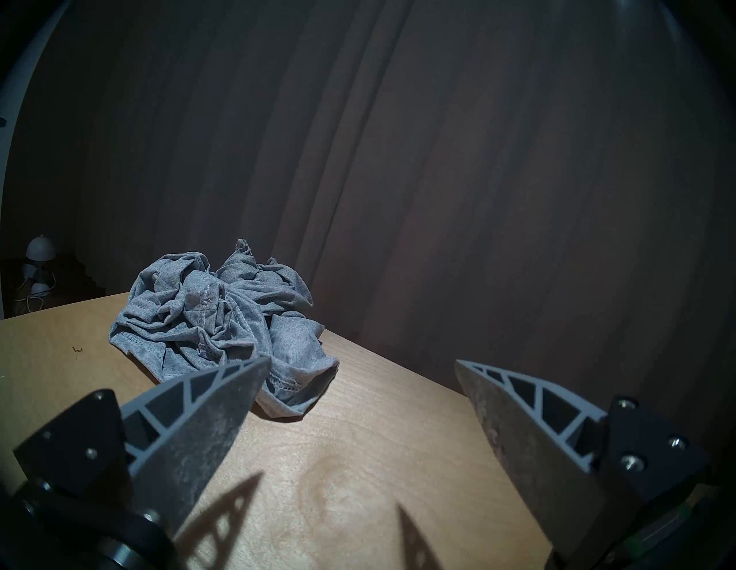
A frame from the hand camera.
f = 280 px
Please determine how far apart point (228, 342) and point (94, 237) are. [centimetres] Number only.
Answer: 192.5
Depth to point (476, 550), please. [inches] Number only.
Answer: 5.3
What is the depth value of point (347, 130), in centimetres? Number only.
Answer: 81.1
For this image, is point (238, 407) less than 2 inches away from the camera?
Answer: No.
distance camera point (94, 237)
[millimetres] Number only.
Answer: 1384
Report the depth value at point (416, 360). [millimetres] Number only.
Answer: 884
